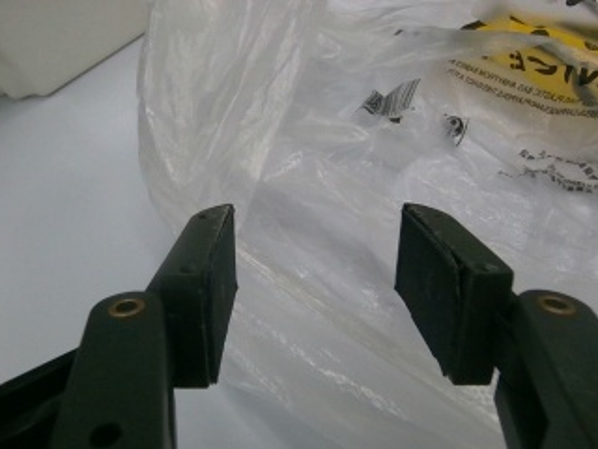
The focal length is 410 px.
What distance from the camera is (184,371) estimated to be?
74 mm

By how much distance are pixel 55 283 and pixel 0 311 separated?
0.03 meters

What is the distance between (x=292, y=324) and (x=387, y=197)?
76 millimetres

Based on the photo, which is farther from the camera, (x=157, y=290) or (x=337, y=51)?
(x=337, y=51)

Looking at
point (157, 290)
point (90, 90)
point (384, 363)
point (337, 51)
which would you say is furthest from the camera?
point (90, 90)

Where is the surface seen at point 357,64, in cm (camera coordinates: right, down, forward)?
(3.5, -9.4, 23.9)

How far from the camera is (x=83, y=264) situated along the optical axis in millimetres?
203

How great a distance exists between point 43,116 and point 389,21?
0.23 metres

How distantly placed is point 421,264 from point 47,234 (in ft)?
0.68

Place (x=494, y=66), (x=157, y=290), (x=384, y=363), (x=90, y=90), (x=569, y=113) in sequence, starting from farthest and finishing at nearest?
1. (x=90, y=90)
2. (x=494, y=66)
3. (x=569, y=113)
4. (x=384, y=363)
5. (x=157, y=290)

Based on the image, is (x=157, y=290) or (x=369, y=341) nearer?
(x=157, y=290)

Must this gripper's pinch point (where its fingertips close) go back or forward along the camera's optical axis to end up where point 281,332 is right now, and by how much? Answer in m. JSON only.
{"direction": "forward", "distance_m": 0.057}

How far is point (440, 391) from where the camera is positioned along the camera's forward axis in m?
0.15

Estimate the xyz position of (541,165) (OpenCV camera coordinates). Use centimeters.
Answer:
(11.4, -2.8, 19.2)

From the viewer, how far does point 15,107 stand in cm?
28.4

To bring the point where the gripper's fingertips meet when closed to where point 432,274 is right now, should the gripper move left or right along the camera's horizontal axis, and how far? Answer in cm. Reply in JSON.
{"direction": "right", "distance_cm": 2.0}

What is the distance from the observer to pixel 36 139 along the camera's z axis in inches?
10.29

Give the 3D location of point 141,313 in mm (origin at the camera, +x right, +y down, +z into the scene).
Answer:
(-26, 14, 66)

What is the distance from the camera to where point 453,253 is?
0.08 m

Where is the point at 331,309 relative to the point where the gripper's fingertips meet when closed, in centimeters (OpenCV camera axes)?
(0.6, 2.9, 5.9)

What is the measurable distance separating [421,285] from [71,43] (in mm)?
288

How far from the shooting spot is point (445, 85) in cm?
22.5

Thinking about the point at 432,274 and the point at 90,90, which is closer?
the point at 432,274

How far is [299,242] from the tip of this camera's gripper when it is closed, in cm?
8.0

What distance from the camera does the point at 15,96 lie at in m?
0.28

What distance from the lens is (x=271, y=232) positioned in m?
0.20

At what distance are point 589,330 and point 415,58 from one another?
0.20 metres
